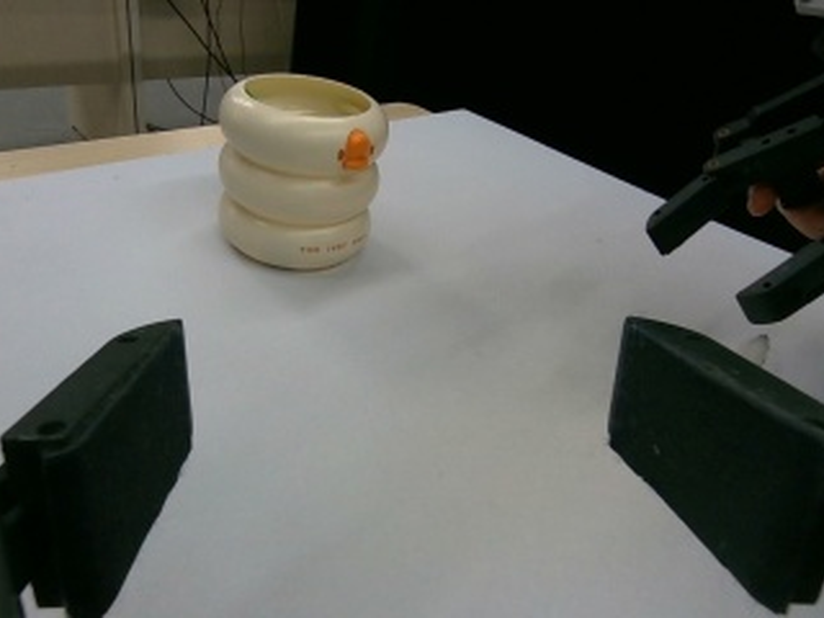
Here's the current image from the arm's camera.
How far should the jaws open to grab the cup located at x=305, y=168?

3.7 in.

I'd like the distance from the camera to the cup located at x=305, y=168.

12.4 in.

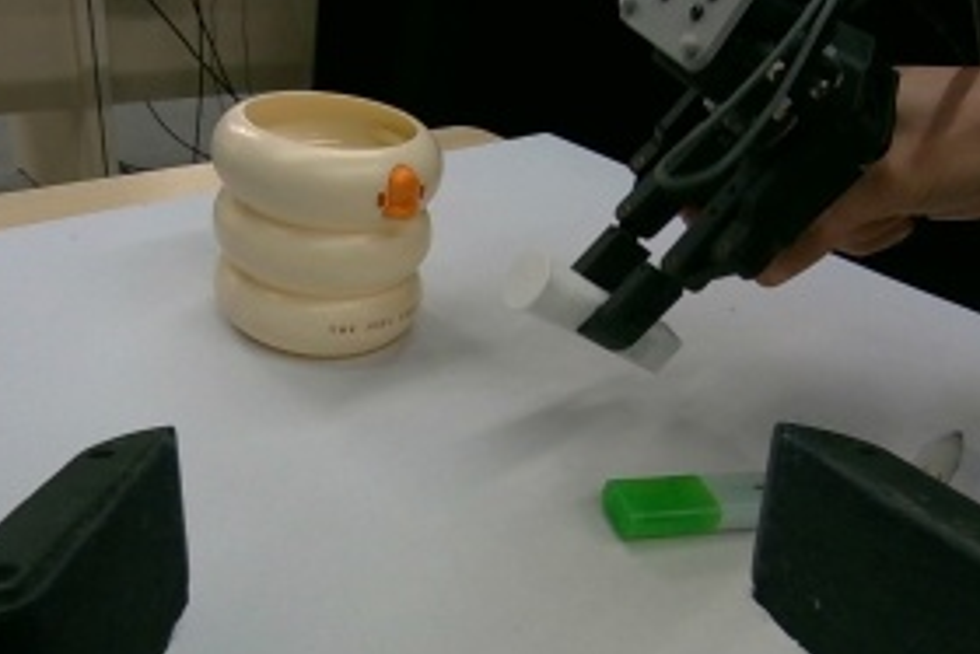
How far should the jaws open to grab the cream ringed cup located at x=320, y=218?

3.8 in.

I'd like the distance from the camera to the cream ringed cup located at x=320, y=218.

12.4 in.

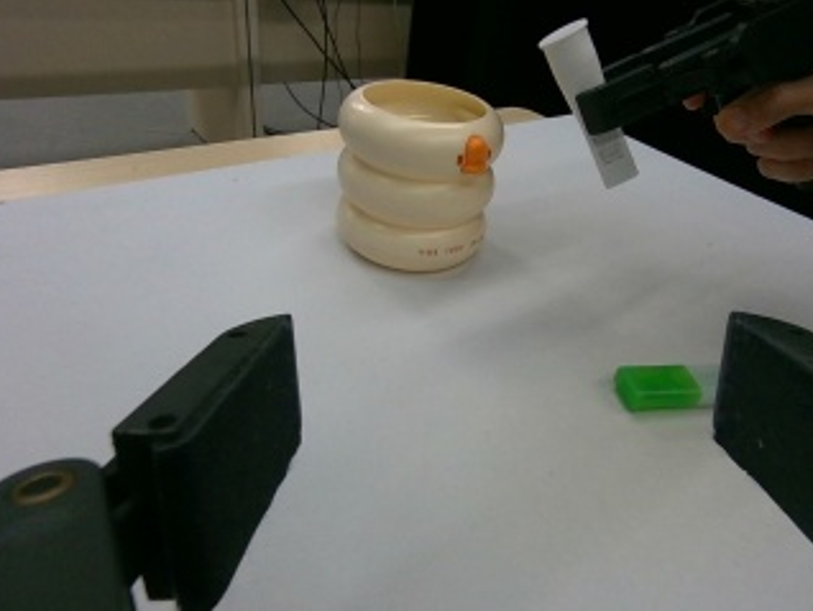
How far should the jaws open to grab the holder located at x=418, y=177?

3.7 in.

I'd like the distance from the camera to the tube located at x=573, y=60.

11.1 in.

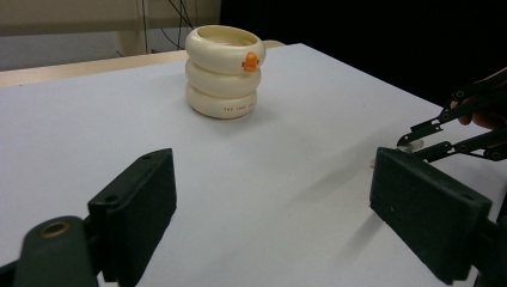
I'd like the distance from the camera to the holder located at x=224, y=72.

12.2 in.

